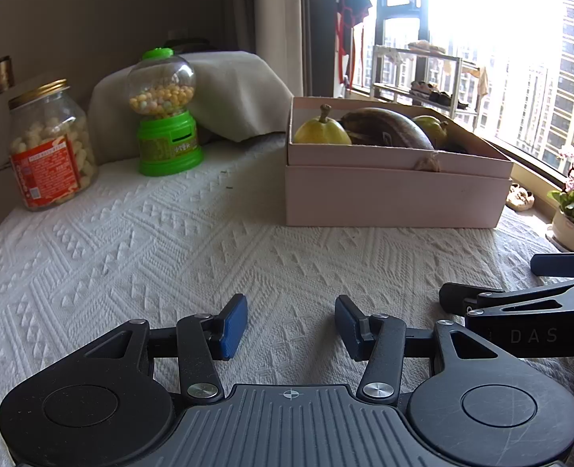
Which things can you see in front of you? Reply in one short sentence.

I can see a jar with a red label, a green snack dispenser, and a pink box holding a pear and other produce on a grey textured surface.

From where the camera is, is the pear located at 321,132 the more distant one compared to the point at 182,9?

nope

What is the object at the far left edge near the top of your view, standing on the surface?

A clear jar with a red label

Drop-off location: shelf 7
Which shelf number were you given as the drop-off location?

Shelf 7

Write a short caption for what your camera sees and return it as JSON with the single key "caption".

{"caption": "A robot gripper over a textured grey surface, with containers and an open box in the background"}

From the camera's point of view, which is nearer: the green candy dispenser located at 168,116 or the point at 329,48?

the green candy dispenser located at 168,116

